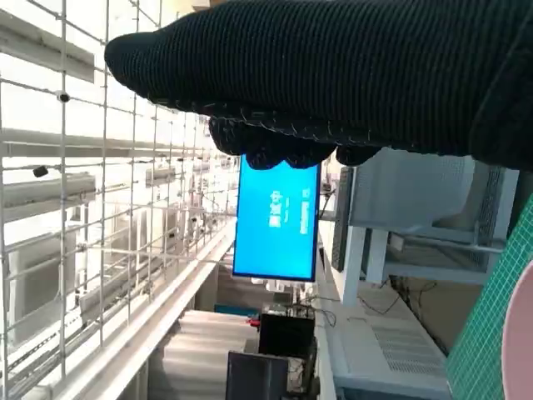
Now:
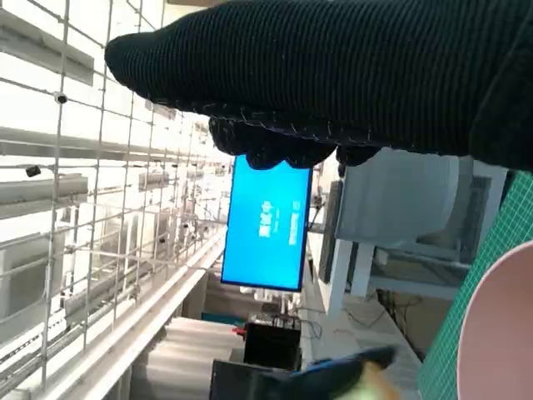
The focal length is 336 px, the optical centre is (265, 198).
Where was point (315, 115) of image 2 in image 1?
on the gripper
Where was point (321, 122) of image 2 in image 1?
on the gripper
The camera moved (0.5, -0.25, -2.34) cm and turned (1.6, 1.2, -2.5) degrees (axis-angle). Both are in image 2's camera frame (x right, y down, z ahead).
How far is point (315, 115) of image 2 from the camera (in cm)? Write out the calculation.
Same point in image 1: it moves with the camera, so can't triangulate
Estimated depth: about 6.7 cm
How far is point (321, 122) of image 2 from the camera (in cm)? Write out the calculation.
Same point in image 1: it moves with the camera, so can't triangulate
Estimated depth: about 6.7 cm
